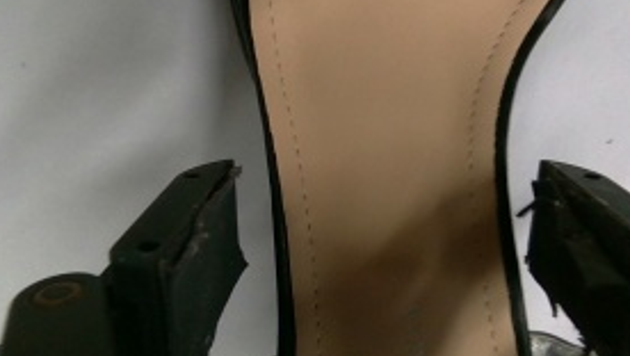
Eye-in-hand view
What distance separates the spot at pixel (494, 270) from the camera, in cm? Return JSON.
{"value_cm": 10.4}

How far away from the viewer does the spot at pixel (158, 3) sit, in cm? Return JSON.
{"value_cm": 11.9}

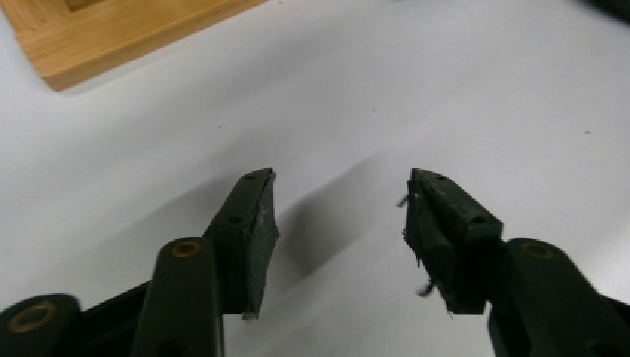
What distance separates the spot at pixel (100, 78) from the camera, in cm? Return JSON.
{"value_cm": 12.7}

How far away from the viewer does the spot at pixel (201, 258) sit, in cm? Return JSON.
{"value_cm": 6.6}

